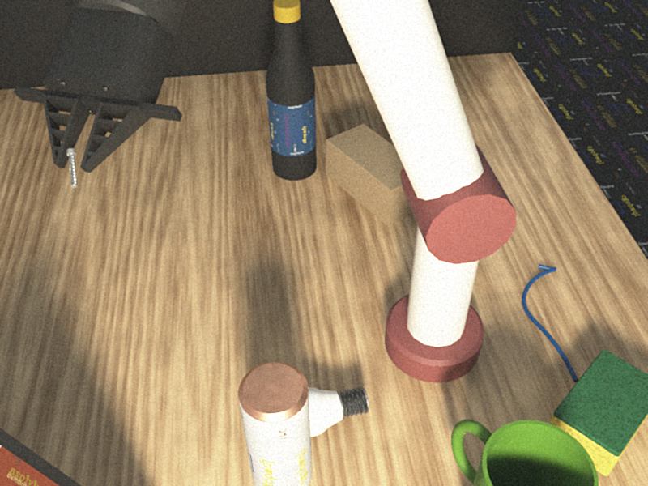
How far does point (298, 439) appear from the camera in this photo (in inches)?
20.58

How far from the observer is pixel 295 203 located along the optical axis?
86.5 cm

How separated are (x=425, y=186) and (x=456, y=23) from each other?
2.183ft

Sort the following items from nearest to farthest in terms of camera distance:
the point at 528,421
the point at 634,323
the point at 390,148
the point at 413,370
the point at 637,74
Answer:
the point at 528,421 → the point at 413,370 → the point at 634,323 → the point at 390,148 → the point at 637,74

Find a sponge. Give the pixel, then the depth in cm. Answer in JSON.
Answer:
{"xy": [605, 409], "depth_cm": 60.0}

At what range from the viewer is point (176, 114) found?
47.6 centimetres

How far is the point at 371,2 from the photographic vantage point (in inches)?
15.90

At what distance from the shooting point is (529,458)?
21.53 inches

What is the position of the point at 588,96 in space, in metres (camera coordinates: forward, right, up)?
(2.469, 0.963, 0.532)

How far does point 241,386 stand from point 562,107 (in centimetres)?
219.8

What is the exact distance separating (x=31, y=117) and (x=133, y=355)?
1.637ft

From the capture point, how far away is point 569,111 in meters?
2.40

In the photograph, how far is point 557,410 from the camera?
59.9 centimetres

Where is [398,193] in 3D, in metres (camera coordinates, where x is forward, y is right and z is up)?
(0.803, 0.088, 0.058)

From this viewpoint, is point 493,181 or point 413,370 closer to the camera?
point 493,181

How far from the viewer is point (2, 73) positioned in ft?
3.46

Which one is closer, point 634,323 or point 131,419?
point 131,419

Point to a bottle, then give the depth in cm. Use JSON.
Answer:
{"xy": [291, 98], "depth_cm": 81.2}

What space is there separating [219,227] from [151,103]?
350 millimetres
